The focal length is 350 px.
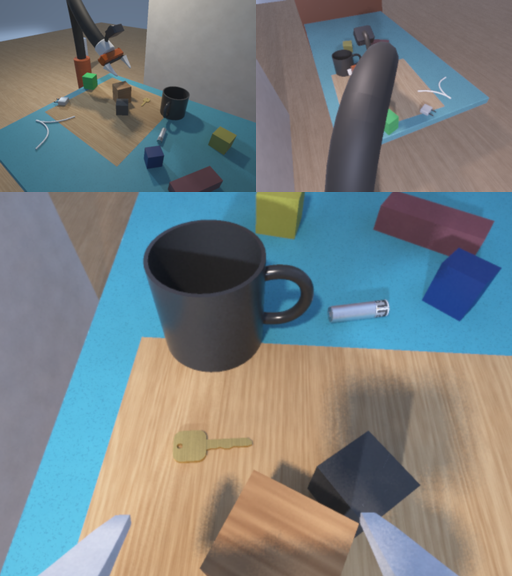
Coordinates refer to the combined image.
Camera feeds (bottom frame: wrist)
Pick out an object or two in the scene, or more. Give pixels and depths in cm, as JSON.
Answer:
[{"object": "block", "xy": [280, 545], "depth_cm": 14.8}, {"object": "cube", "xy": [361, 480], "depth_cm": 19.2}, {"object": "mug", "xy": [220, 316], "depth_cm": 23.0}, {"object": "key", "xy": [201, 446], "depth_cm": 24.0}, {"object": "battery", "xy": [358, 311], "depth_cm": 30.1}]

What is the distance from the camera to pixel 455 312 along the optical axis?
1.018ft

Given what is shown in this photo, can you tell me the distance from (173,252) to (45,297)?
71.6 centimetres

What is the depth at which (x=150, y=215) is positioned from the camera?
0.400 meters

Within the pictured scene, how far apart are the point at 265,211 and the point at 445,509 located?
307 mm

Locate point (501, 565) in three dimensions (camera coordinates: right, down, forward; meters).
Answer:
(0.141, 0.105, 0.205)

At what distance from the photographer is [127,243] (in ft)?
1.216

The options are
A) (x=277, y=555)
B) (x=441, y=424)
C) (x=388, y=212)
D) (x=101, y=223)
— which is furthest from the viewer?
(x=101, y=223)

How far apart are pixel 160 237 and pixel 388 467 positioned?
21.1 centimetres

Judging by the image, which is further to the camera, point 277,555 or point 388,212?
point 388,212

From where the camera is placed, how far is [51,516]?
0.216 meters

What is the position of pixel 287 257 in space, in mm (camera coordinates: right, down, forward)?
(32, -128, 360)

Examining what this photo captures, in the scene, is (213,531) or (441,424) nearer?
(213,531)

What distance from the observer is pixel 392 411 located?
0.262 metres

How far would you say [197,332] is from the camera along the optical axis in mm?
241

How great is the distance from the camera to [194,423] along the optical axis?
0.253 metres

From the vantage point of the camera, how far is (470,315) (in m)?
0.317
